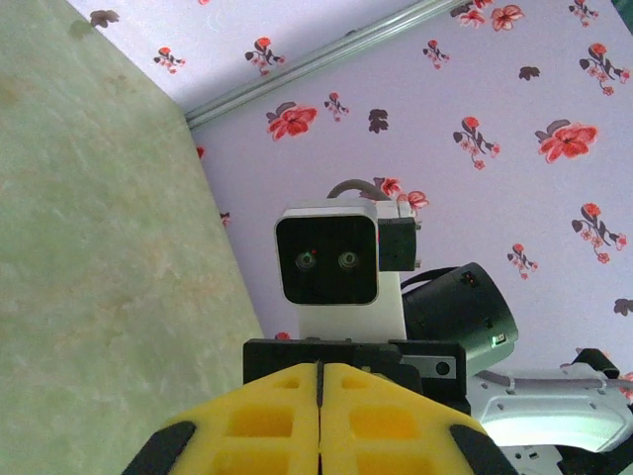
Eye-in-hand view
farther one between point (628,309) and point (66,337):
Point (628,309)
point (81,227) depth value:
37.7 cm
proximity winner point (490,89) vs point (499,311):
Point (499,311)
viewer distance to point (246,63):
81.5 cm
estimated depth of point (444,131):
82.5 cm
